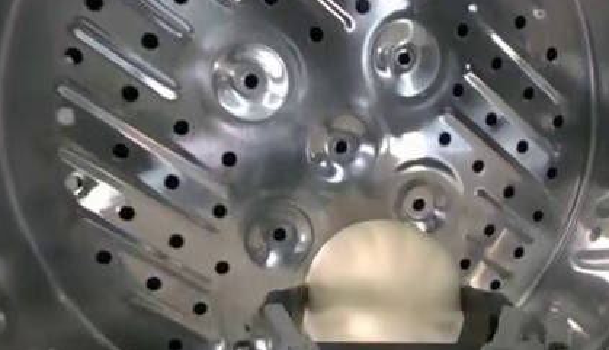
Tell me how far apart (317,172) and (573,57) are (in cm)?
14.6

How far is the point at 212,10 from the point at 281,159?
0.069m

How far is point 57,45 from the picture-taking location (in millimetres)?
201

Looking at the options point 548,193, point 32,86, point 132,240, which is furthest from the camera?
point 548,193

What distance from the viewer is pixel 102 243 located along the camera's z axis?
0.720 ft

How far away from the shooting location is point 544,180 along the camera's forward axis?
245mm

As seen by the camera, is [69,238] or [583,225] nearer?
[69,238]

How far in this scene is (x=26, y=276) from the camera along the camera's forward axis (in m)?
0.200

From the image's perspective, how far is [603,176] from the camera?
0.234 m

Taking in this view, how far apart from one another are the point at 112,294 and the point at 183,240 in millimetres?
38

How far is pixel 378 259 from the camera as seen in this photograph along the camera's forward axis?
0.227 metres

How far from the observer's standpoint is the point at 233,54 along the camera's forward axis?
0.211 meters

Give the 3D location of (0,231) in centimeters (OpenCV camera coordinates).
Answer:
(-11.3, 2.2, 19.3)

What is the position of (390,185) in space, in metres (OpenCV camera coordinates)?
(0.043, 0.005, 0.230)

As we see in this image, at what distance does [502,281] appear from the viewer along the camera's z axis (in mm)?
252

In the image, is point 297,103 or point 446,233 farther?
point 446,233

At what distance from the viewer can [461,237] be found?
0.794 ft

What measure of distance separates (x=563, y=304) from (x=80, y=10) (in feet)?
0.860

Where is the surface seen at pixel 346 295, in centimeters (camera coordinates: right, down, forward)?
(2.1, 5.8, 22.7)

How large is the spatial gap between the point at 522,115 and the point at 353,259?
0.114 metres

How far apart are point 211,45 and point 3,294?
0.123 meters

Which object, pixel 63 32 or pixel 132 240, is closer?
pixel 63 32

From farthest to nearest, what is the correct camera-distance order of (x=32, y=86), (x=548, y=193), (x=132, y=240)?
(x=548, y=193) > (x=132, y=240) > (x=32, y=86)
